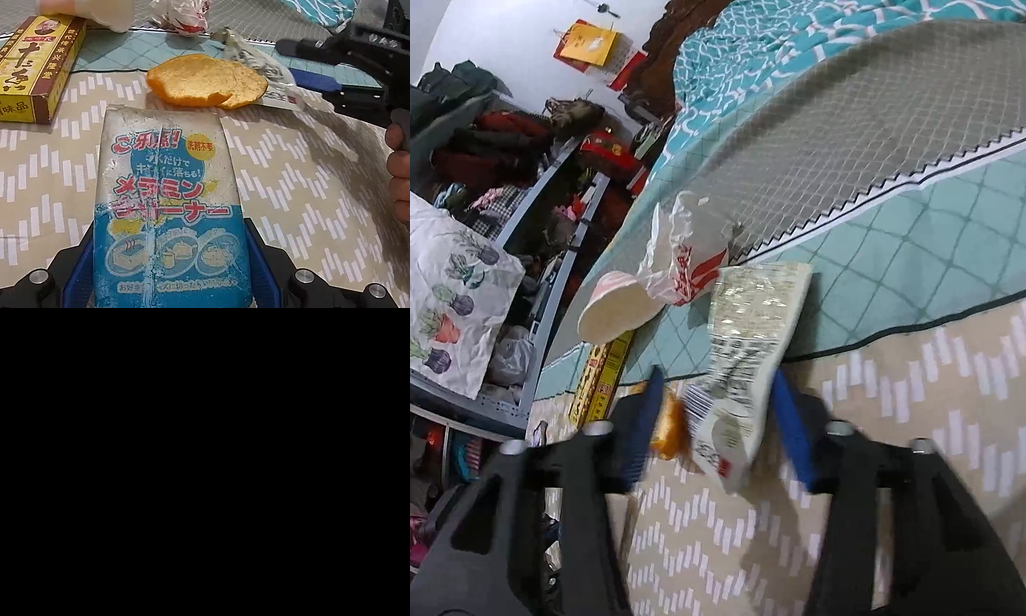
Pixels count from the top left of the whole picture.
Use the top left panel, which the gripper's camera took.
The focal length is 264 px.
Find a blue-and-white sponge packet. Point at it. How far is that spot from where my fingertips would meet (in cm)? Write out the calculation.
Where the fingertips would meet: at (172, 230), depth ≈ 13.1 cm
Blue-and-white sponge packet: at (169, 213), depth ≈ 9.7 cm
Forward = object depth - fingertip depth = 9.7 - 13.1 = -3.4 cm
Right of the fingertips ≈ -0.1 cm
Down from the fingertips ≈ -1.6 cm
Total distance = √(forward² + right² + down²) = √((-3.4)² + (-0.1)² + (-1.6)²) = 3.8 cm
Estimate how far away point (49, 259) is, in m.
0.110
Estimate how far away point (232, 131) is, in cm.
19.0
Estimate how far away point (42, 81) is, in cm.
14.3
